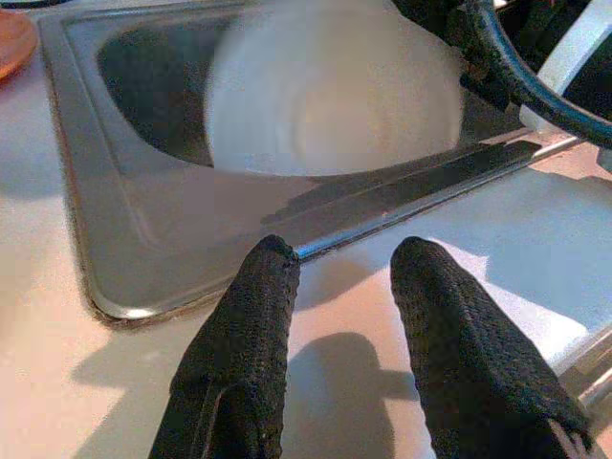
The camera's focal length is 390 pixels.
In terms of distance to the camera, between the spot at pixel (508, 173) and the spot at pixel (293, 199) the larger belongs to the spot at pixel (508, 173).
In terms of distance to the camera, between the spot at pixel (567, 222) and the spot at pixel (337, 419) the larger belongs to the spot at pixel (567, 222).
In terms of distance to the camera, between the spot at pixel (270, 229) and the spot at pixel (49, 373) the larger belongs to the spot at pixel (270, 229).
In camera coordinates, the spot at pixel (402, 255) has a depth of 9.4 cm.
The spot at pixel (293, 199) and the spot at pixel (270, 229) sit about 2.1 cm from each other.
